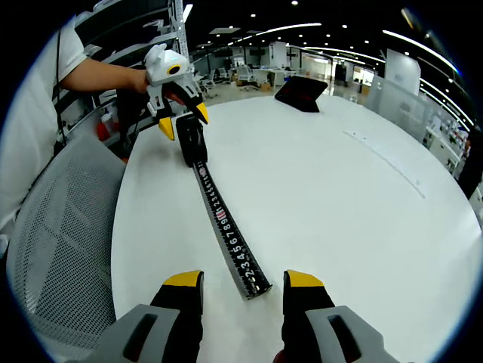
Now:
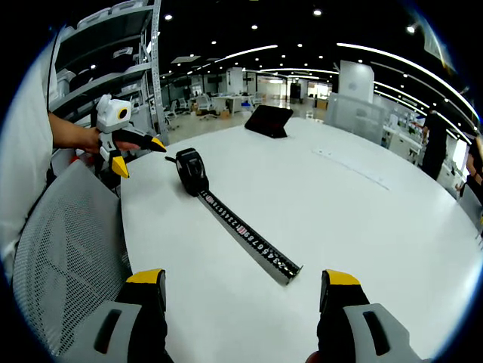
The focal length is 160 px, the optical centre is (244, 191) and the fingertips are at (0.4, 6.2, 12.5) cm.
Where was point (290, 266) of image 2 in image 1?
[259, 279]
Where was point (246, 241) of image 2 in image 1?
[220, 230]
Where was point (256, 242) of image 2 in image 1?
[230, 233]
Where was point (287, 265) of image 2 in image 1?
[255, 276]
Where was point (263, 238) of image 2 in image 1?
[239, 231]
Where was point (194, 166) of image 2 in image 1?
[188, 134]
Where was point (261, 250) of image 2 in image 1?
[232, 246]
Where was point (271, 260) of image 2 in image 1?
[239, 263]
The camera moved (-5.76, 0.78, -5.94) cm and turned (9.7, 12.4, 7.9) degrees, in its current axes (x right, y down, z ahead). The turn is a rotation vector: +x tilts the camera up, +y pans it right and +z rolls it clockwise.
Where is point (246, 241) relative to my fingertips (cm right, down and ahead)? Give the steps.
In image 1: (220, 230)
Lens distortion: small
With the camera's turn undone = (220, 230) rotated by (-9.7, -12.4, -7.9) degrees = (189, 269)
Parallax in x = 189 − 246 = -57 px
Pixels from centre = 189 − 244 = -55 px
Depth = (focal length × move right − pixels from centre × move ahead) / parallax = (160 × (-5.76) − (-55) × (-5.94)) / (-57) = (-921.6 − 326.7) / (-57) = -1248.3 / (-57) = 21.9 cm
Right of the camera ≈ 0.3 cm
Down from the camera ≈ 7.0 cm
From the fingertips = (right, down, depth) − fingertips = (0.3, 7.0, 21.9) − (0.4, 6.2, 12.5) = (-0.1, 0.8, 9.4) cm
Would the fingertips close on that exact spot? no
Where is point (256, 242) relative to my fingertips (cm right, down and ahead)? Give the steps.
In image 1: (230, 233)
Lens distortion: small
With the camera's turn undone = (230, 233) rotated by (-9.7, -12.4, -7.9) degrees = (200, 270)
Parallax in x = 200 − 256 = -56 px
Pixels from centre = 200 − 244 = -44 px
Depth = (focal length × move right − pixels from centre × move ahead) / parallax = (160 × (-5.76) − (-44) × (-5.94)) / (-56) = (-921.6 − 261.36) / (-56) = -1182.96 / (-56) = 21.1 cm
Right of the camera ≈ 1.7 cm
Down from the camera ≈ 6.9 cm
From the fingertips = (right, down, depth) − fingertips = (1.7, 6.9, 21.1) − (0.4, 6.2, 12.5) = (1.3, 0.7, 8.6) cm
Would the fingertips close on that exact spot? no
